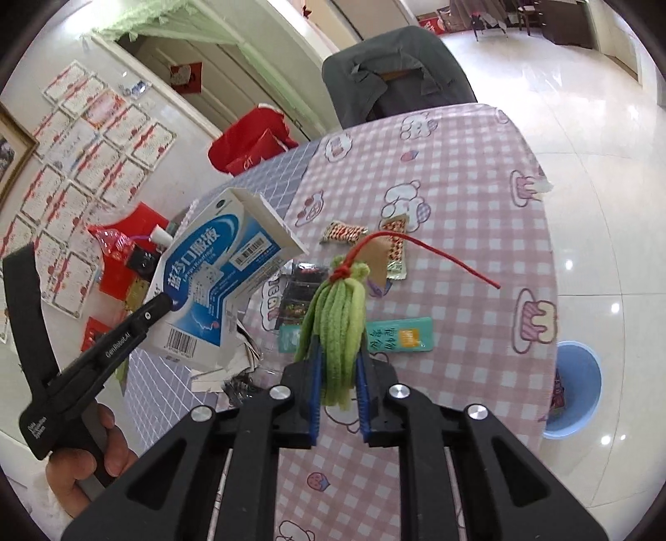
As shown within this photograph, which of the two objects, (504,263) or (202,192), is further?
(202,192)

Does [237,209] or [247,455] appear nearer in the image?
[247,455]

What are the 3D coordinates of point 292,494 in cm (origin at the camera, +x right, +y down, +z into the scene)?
(-4.5, 22.9, 19.7)

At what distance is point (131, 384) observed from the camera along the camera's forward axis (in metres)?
0.586

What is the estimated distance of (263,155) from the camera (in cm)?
93.2

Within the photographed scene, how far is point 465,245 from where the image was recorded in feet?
0.740

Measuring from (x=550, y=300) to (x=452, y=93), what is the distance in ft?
2.888

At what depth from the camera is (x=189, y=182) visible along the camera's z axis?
46.94 inches

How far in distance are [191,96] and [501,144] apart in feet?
8.293

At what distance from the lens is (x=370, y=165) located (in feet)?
1.180

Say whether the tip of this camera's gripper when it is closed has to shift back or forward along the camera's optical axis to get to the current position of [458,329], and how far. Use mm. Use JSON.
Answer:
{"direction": "forward", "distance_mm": 68}

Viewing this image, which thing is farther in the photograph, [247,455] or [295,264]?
[295,264]

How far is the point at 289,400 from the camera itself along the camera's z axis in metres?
0.072

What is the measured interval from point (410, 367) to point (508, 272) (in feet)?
0.398

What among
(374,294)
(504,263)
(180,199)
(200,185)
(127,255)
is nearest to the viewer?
(504,263)

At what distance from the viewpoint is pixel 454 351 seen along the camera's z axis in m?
0.191

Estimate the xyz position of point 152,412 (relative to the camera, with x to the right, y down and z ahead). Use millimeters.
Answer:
(-436, 319, 432)

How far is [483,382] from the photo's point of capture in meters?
0.166

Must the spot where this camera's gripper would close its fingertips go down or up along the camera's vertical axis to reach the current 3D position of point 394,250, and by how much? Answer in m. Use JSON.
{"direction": "up", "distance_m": 0.066}

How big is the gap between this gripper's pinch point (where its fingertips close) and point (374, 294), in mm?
138

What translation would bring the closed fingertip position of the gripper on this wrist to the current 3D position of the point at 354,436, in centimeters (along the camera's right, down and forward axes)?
(1.7, 10.7, 7.2)

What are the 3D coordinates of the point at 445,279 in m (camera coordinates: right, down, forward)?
(0.103, 0.001, 0.224)

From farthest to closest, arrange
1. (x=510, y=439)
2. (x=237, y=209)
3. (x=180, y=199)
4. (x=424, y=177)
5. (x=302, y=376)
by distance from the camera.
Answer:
(x=180, y=199)
(x=424, y=177)
(x=237, y=209)
(x=302, y=376)
(x=510, y=439)

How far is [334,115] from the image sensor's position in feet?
6.561

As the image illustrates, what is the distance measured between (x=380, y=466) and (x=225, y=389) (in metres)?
0.228

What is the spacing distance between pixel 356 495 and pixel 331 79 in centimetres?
113.9

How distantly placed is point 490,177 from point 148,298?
37.0cm
